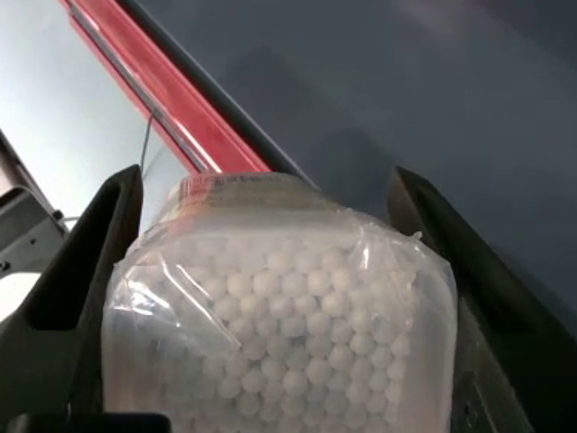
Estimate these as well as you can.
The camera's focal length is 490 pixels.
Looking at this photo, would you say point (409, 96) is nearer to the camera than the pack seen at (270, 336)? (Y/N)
N

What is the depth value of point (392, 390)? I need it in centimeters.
The camera is 8.8 cm from point (392, 390).

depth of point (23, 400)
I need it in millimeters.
65 mm.

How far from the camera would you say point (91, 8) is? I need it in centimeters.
Roughly 34.8 cm from the viewpoint.

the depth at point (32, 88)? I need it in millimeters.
Depth: 1488 mm.

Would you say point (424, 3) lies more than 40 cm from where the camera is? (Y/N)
N

